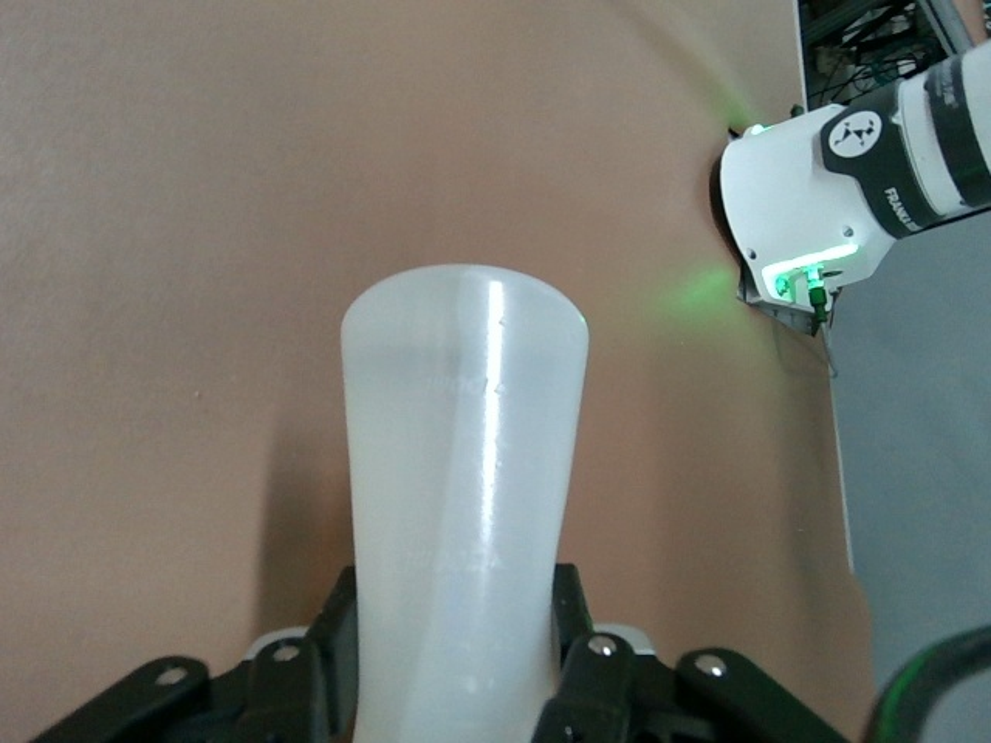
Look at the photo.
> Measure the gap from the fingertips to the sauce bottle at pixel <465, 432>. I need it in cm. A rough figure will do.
5
